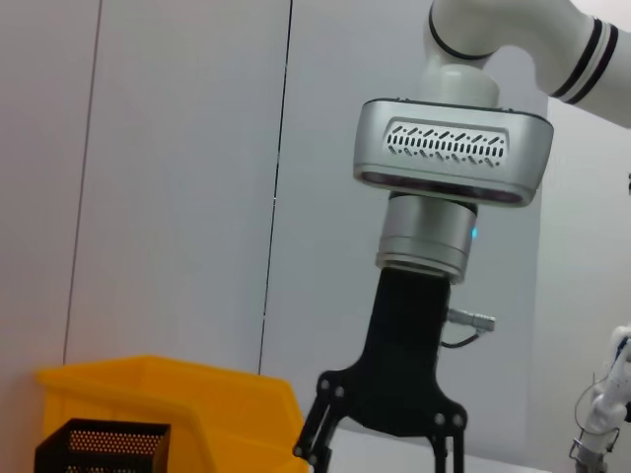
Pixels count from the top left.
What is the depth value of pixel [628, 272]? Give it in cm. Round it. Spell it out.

two hundred thirty-three centimetres

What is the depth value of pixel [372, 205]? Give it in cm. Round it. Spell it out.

ninety-one centimetres

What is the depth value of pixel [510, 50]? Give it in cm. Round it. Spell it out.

eighty-five centimetres

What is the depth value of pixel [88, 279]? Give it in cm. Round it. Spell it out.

sixty-two centimetres

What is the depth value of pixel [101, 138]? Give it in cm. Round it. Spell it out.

sixty-two centimetres

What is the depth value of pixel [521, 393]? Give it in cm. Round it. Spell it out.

eighty-two centimetres

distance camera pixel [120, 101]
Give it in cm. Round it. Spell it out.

sixty-four centimetres

